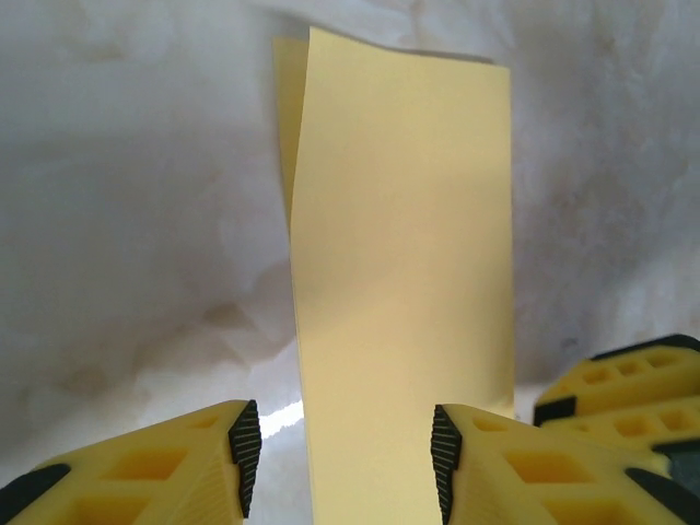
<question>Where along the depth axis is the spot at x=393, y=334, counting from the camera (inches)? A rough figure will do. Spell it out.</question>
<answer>Six inches</answer>
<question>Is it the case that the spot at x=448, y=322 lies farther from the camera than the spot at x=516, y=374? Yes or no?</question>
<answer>No</answer>
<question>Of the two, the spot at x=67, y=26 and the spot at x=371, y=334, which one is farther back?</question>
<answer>The spot at x=371, y=334</answer>
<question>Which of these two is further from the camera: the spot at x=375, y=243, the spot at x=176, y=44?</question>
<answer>The spot at x=375, y=243</answer>
